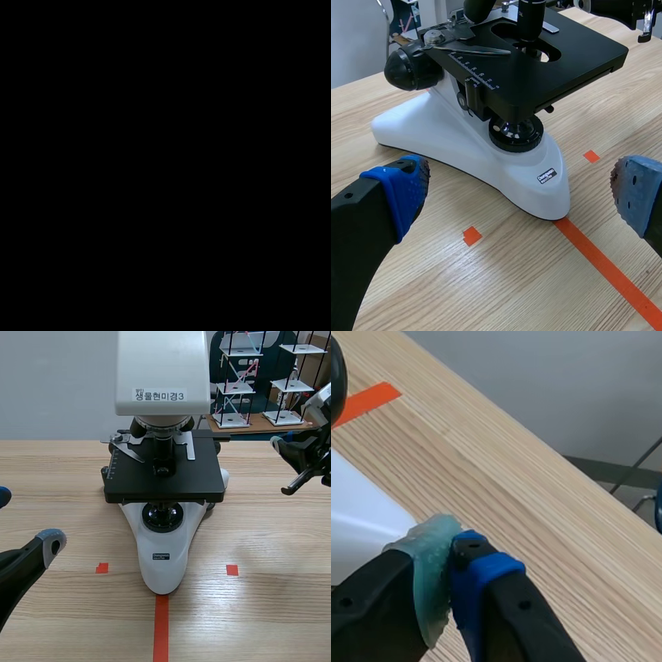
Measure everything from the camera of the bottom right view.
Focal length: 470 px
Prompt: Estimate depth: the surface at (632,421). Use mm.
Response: 1238 mm or so.

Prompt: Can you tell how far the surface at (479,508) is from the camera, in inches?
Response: Looks like 13.6 in.

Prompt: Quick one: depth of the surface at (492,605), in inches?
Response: Around 3.7 in.

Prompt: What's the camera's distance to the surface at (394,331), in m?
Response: Around 0.454 m.

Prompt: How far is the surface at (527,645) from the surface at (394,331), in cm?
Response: That's roughly 42.9 cm.

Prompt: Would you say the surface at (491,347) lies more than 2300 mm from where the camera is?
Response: no

